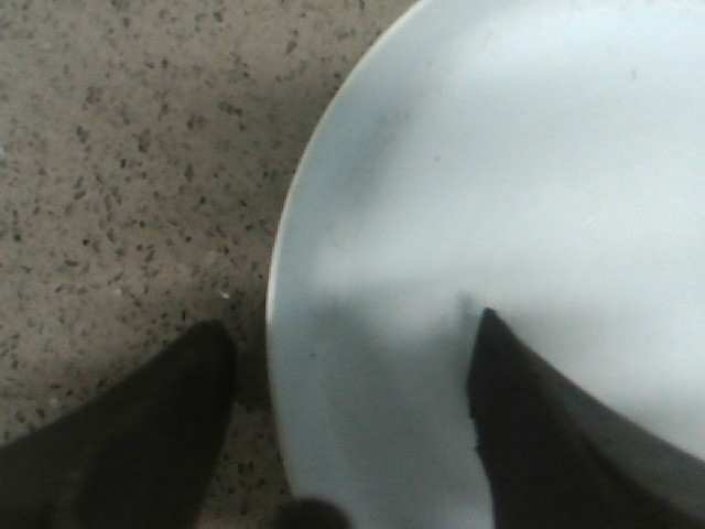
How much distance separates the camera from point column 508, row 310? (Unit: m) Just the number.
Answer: 0.130
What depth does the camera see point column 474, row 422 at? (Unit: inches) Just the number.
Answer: 4.8
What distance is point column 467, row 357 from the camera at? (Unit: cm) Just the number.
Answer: 12.8
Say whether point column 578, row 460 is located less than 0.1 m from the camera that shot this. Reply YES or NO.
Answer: YES
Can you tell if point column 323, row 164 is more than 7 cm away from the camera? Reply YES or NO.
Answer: YES
